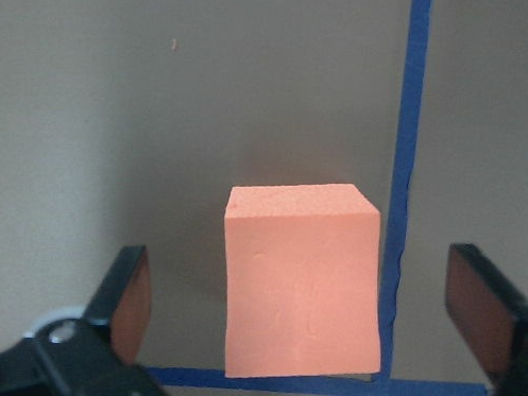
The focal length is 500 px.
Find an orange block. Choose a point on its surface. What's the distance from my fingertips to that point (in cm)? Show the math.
Where the fingertips would meet: pixel (296, 260), depth ~ 15.9 cm
Orange block: pixel (302, 242), depth ~ 18.7 cm
Forward = object depth - fingertip depth = 18.7 - 15.9 = 2.8 cm
Right of the fingertips ~ 0.4 cm
Down from the fingertips ~ 0.0 cm
Total distance = sqrt(forward**2 + right**2 + down**2) = sqrt(2.8**2 + 0.4**2 + 0.0**2) = 2.8 cm
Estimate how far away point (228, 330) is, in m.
0.189
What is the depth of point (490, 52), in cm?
23.9
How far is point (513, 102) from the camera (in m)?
0.241
